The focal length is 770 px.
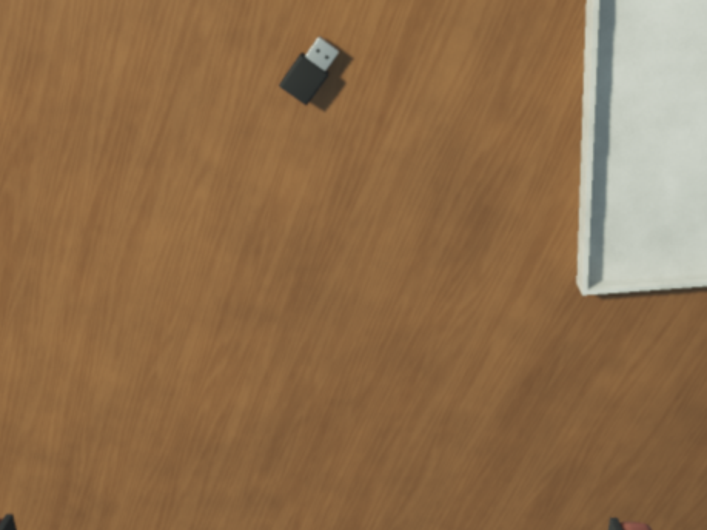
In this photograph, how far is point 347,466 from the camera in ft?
1.63

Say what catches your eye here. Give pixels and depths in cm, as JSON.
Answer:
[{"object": "tray", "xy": [690, 79], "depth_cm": 37.6}, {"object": "plug", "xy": [308, 71], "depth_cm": 37.2}]

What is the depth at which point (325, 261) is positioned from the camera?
1.411 ft

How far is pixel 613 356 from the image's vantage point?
0.46 m

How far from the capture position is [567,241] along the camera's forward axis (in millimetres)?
422

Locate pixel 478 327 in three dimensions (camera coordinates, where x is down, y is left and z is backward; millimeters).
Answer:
(36, -73, -449)

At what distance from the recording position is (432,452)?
49.2 cm

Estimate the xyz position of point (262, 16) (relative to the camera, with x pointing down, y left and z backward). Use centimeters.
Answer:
(-12.1, 4.4, -36.9)

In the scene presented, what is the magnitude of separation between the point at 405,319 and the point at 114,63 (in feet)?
0.69

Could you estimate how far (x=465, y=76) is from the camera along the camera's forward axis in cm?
38.1

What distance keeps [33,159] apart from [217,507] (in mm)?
257

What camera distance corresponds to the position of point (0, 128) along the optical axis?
1.303ft

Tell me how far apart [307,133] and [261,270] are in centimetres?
8.6

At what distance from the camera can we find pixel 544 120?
39.1 cm
